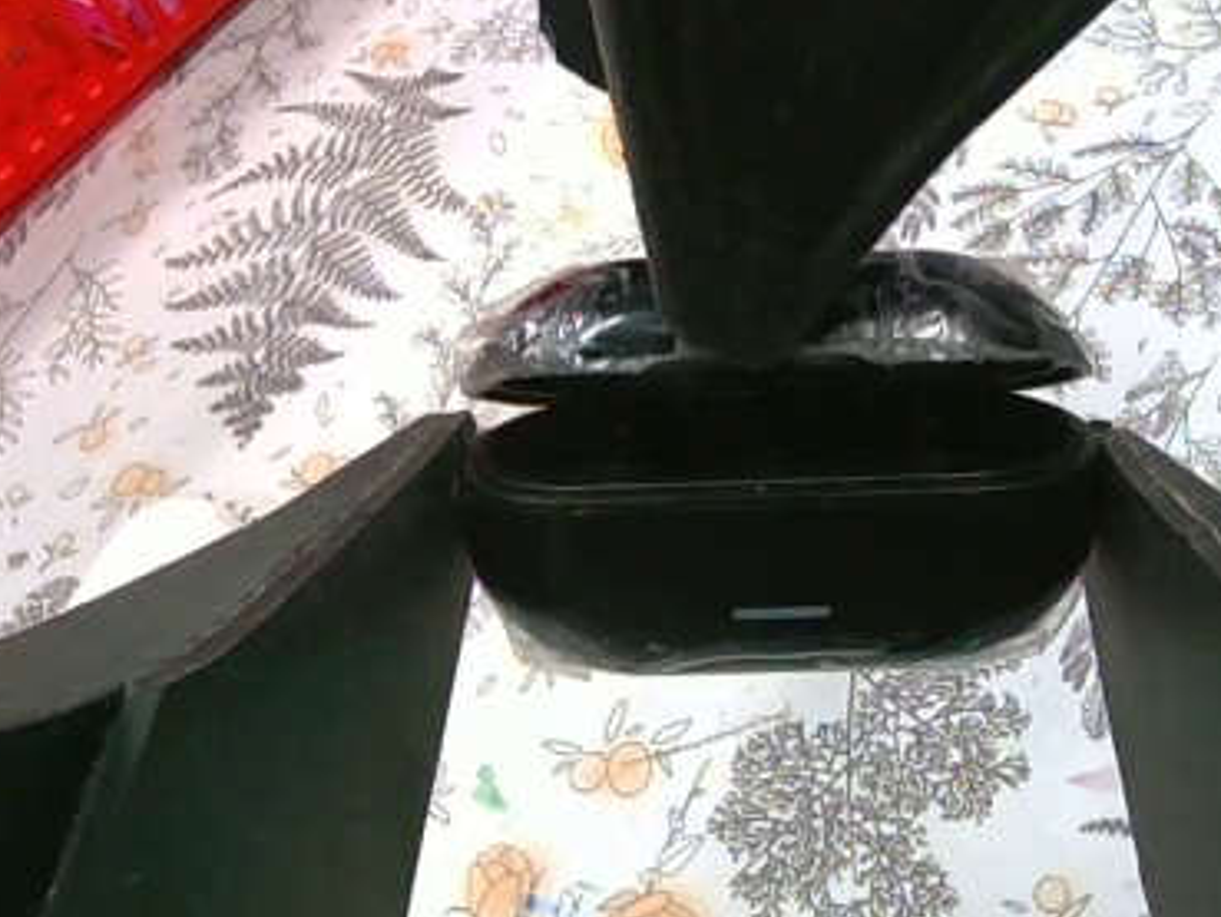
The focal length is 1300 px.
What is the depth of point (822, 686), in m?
0.315
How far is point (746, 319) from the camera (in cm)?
11.9
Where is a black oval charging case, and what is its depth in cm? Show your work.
Position in the image: (868, 501)
Endpoints: (466, 478), (1098, 449)
Size in the image = sqrt((1098 - 466)^2 + (478 - 449)^2) = 633 px
Physical size: about 6.3 cm
Depth = focal length * physical size / size in the image = 1300 * 6.3 / 633 = 12.9 cm
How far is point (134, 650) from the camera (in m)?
0.082
